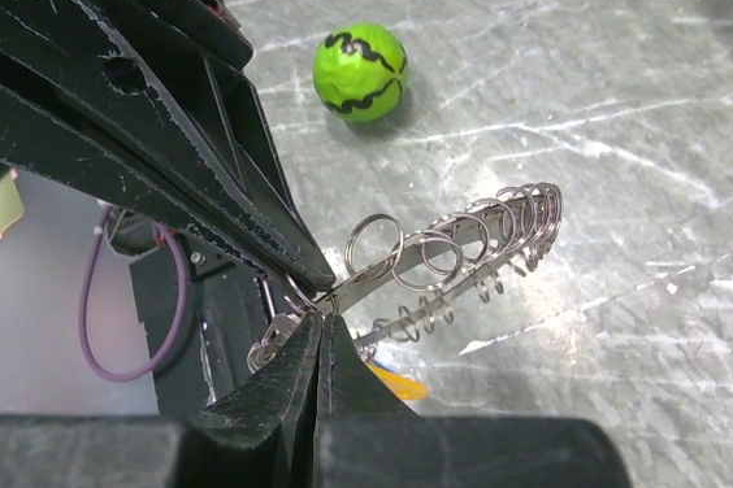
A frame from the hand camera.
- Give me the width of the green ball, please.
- Roughly 78 millimeters.
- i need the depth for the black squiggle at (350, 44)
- Roughly 411 millimeters.
